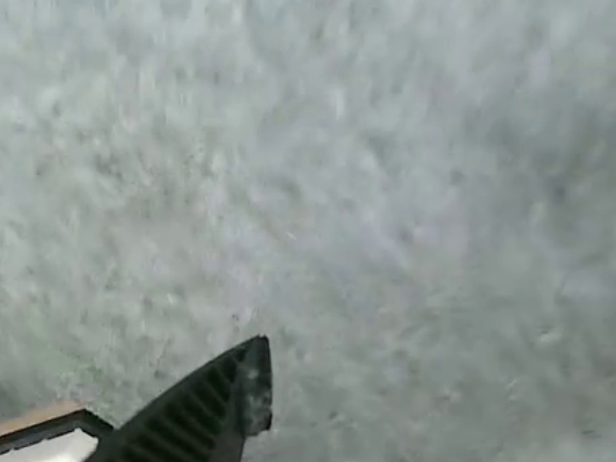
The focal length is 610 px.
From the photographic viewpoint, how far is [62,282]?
217mm

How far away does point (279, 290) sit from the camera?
0.21 metres

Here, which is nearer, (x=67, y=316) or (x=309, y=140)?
(x=309, y=140)

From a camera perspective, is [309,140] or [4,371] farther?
[4,371]

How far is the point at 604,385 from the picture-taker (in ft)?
0.73

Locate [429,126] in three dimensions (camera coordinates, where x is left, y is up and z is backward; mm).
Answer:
(-38, 32, -189)

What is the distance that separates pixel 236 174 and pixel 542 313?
0.12m

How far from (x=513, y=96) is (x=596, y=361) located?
0.340ft

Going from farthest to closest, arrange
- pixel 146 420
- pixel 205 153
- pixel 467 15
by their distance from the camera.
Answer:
pixel 205 153 > pixel 467 15 > pixel 146 420

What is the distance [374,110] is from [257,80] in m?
0.04

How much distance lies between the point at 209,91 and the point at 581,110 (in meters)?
0.11

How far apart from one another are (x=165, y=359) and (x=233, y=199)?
70 mm

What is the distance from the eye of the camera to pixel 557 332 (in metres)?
0.21

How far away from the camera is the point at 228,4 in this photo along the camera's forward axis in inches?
7.03

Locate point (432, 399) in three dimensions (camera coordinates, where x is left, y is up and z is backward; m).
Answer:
(-0.047, -0.064, -0.229)

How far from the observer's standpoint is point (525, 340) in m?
0.22

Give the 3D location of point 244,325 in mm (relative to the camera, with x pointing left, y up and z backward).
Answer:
(23, -34, -220)

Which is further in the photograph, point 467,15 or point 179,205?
point 179,205

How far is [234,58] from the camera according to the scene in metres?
0.18

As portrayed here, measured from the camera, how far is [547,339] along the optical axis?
21.6 cm

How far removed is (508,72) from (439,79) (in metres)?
0.02

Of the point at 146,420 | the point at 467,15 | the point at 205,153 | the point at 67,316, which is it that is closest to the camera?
the point at 146,420

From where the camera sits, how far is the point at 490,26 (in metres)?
0.18
